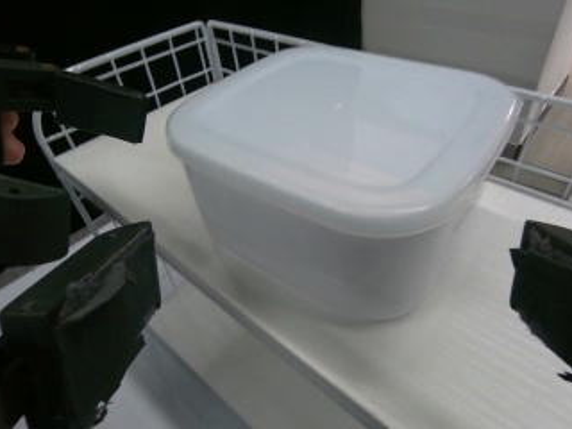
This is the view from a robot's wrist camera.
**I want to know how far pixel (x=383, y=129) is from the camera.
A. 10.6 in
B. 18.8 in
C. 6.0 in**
C.

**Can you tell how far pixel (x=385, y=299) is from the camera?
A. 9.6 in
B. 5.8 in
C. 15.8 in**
B.

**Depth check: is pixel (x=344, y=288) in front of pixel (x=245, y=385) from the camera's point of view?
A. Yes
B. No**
A.

